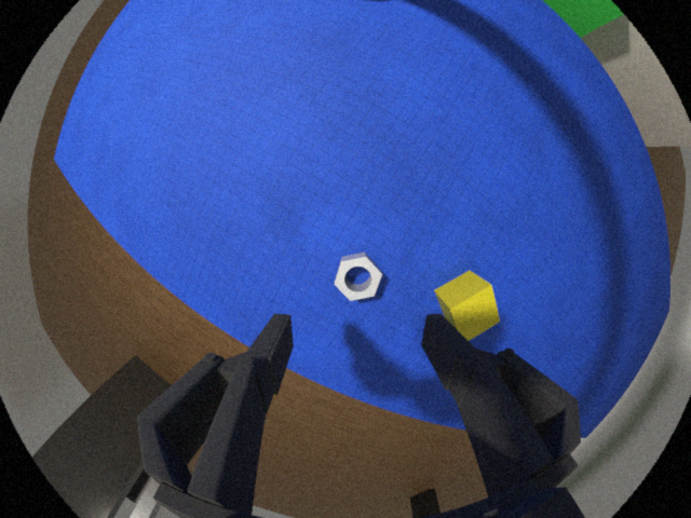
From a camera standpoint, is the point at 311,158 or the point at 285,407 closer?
the point at 311,158

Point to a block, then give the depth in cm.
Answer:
(469,304), 15.3 cm

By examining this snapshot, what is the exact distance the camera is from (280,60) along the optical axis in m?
0.14

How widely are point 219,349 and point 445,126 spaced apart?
1.32 metres

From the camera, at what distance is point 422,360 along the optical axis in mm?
210

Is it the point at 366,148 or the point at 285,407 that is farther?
the point at 285,407

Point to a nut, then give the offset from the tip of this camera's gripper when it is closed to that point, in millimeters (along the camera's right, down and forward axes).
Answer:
(358, 288), offset (3, -16, 63)

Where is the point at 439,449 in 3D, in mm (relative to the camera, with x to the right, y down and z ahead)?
(741, 1496, 1268)

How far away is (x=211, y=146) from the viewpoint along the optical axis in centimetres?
16.5

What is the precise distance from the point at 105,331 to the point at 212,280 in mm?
2236

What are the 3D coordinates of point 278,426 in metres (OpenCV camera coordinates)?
(-0.449, 1.117, 1.208)

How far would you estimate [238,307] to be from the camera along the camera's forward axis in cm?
20.1

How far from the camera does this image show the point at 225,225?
0.18 metres

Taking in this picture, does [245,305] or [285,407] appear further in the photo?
[285,407]

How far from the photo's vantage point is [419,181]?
6.68 inches

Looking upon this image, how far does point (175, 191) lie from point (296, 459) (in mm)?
2041

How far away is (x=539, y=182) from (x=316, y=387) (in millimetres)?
1249

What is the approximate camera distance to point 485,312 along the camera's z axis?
155mm

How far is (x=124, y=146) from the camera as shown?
0.16 meters
